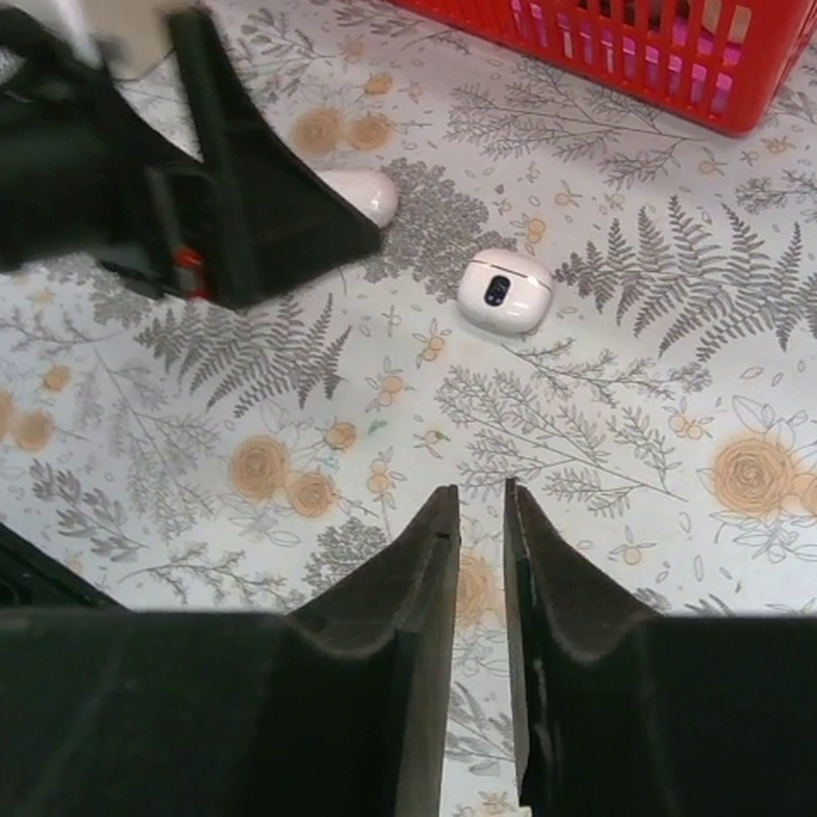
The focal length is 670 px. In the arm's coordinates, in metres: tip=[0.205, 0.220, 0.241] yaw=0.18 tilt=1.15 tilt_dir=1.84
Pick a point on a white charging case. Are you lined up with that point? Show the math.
White charging case: at (504, 297)
Where the gripper would land, going straight down: (575, 560)
Offset right in the picture ≈ -0.033 m
Offset up in the picture ≈ 0.147 m
Picture right, in the arm's axes = (cos(yaw), sin(yaw)) = (cos(0.18), sin(0.18)) = (0.984, 0.179)
Picture up, in the arm's axes = (-sin(yaw), cos(yaw)) = (-0.179, 0.984)
Move = offset right * picture right + offset up * picture up = -0.033 * (0.984, 0.179) + 0.147 * (-0.179, 0.984) = (-0.059, 0.139) m
Goal = tip + move = (0.205, 0.220) + (-0.059, 0.139) = (0.146, 0.359) m
Length of the move = sqrt((-0.059)^2 + 0.139^2) = 0.151 m
Lined up (within 0.02 m)? 0.151 >= 0.02, so no
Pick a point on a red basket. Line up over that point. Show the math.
Red basket: at (685, 67)
Where the gripper would land, going straight down: (575, 560)
Offset right in the picture ≈ 0.074 m
Offset up in the picture ≈ 0.258 m
Picture right, in the arm's axes = (cos(yaw), sin(yaw)) = (cos(0.18), sin(0.18)) = (0.984, 0.179)
Picture up, in the arm's axes = (-sin(yaw), cos(yaw)) = (-0.179, 0.984)
Move = offset right * picture right + offset up * picture up = 0.074 * (0.984, 0.179) + 0.258 * (-0.179, 0.984) = (0.027, 0.267) m
Goal = tip + move = (0.205, 0.220) + (0.027, 0.267) = (0.232, 0.487) m
Length of the move = sqrt(0.027^2 + 0.267^2) = 0.268 m
Lined up before moving (within 0.02 m)? 0.268 >= 0.02, so no
